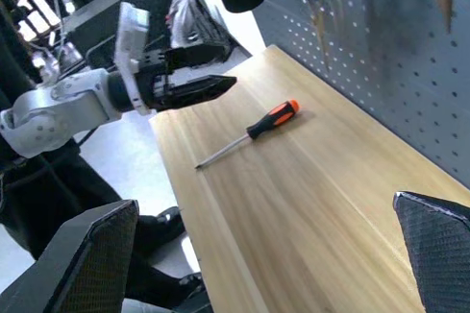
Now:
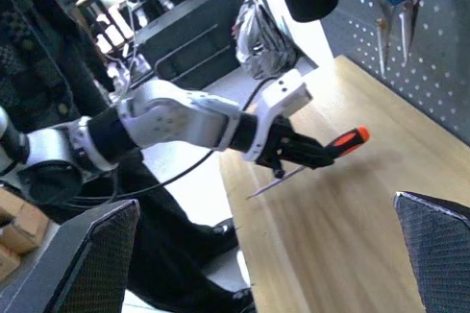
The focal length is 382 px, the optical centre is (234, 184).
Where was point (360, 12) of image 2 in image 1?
[288, 5]
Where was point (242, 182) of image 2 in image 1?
[182, 163]
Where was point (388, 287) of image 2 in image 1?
[319, 250]
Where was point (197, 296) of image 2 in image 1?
[143, 284]
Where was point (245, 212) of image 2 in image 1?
[188, 194]
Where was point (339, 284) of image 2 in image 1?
[277, 252]
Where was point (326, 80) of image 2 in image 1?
[259, 68]
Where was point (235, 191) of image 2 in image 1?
[178, 175]
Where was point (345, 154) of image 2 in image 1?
[278, 135]
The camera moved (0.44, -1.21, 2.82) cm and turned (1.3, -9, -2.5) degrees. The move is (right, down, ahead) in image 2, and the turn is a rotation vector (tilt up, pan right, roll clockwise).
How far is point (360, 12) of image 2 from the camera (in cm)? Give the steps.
Same point in image 1: (288, 5)
Lens distortion: small
With the camera's turn undone = (288, 5) rotated by (-1.3, 9, 2.5) degrees = (358, 13)
Parallax in x = 358 - 360 = -2 px, too small to triangulate
Estimated depth ~ 52.9 cm
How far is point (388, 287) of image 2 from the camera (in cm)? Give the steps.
Same point in image 1: (319, 250)
Lens distortion: small
With the camera's turn undone = (319, 250) rotated by (-1.3, 9, 2.5) degrees = (382, 268)
Parallax in y = 268 - 287 = -19 px
Pixels from centre = 268 - 184 = 84 px
Depth = (focal length * move down - pixels from centre * move ahead) / parallax = (382 * (-1.21) - 84 * 2.82) / (-19) = (-462.22 - 236.88) / (-19) = -699.1 / (-19) = 36.8 cm
